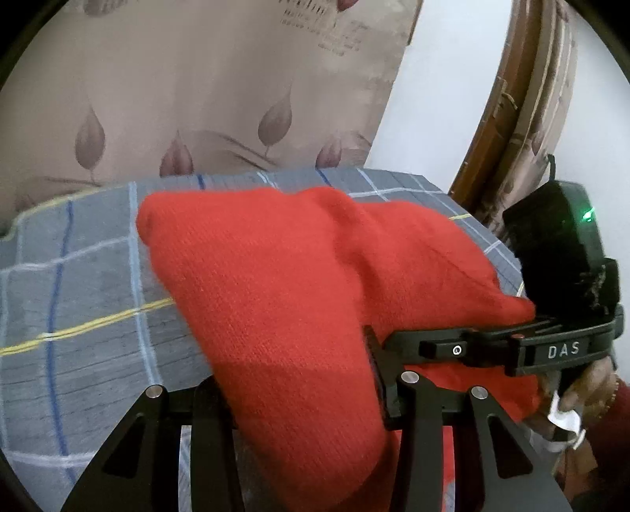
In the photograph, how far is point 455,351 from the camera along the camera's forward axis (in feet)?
0.32

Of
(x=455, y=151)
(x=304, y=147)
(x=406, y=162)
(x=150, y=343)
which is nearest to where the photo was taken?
(x=150, y=343)

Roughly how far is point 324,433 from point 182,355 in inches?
5.54

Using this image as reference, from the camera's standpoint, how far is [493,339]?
8.9cm

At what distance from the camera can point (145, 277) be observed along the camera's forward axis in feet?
0.62

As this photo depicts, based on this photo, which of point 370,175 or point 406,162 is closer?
point 370,175

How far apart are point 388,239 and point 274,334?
0.09m

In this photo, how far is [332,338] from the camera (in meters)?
0.08

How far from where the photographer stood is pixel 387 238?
13.0 cm

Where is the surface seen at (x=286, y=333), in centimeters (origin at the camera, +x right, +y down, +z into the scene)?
(-0.9, 2.2, 7.3)

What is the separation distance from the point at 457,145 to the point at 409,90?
0.35 metres

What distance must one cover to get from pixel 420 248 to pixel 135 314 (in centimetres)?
21.8

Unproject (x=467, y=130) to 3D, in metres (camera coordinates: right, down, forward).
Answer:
(0.504, -0.442, 0.591)

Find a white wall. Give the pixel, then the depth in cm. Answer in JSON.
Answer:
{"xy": [441, 97], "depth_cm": 44.7}

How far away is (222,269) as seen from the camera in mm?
83

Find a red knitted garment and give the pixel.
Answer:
[276,282]

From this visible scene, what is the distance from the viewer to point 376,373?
0.08 metres

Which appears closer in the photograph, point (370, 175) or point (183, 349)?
point (183, 349)

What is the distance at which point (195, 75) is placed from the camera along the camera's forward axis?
0.690 ft
